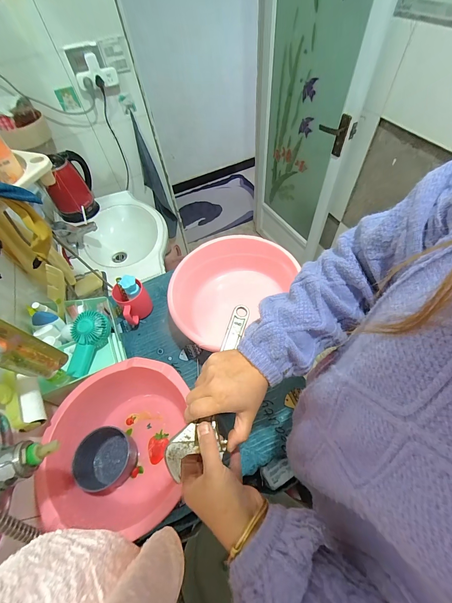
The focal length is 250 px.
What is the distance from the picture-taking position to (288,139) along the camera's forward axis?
3.998ft

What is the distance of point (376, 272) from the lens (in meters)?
0.285

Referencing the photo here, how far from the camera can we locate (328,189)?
1175 mm

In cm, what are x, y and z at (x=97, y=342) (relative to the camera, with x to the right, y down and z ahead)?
(-28.7, 9.1, 55.9)

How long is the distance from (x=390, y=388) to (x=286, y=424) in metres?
0.408

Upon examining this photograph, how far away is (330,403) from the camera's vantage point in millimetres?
261

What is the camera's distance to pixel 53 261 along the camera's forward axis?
0.710 metres

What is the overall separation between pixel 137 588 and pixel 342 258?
0.355 metres

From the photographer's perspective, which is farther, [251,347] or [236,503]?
[251,347]

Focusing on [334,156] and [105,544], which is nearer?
[105,544]

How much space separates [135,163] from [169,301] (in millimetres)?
938

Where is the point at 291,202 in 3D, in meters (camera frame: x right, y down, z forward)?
(0.367, -0.559, 1.413)

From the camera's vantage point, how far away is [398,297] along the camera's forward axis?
0.218 meters

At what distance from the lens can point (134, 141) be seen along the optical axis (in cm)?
112.4

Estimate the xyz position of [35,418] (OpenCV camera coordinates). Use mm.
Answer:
(-325, 200, 427)

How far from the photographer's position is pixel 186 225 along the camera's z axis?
2166 millimetres

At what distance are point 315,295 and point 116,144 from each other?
3.948ft

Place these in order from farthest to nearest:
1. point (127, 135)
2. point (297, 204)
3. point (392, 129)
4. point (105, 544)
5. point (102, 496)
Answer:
point (297, 204), point (127, 135), point (392, 129), point (102, 496), point (105, 544)

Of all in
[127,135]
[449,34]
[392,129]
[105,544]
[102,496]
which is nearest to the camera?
[105,544]

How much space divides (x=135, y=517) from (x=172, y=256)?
1.244m

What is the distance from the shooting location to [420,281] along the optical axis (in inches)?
7.96

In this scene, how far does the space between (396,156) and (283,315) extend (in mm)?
1030

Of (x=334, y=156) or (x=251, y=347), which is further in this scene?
(x=334, y=156)
